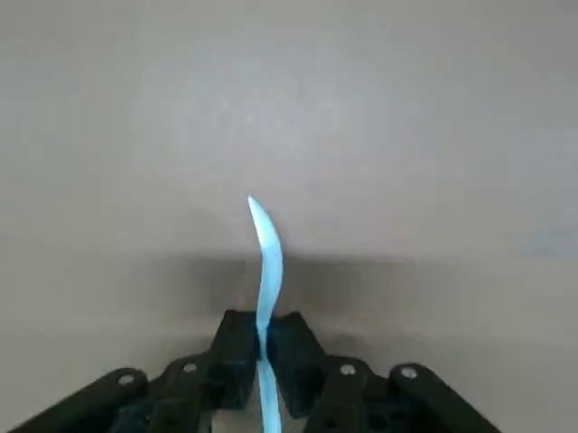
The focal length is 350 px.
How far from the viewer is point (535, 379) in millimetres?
170
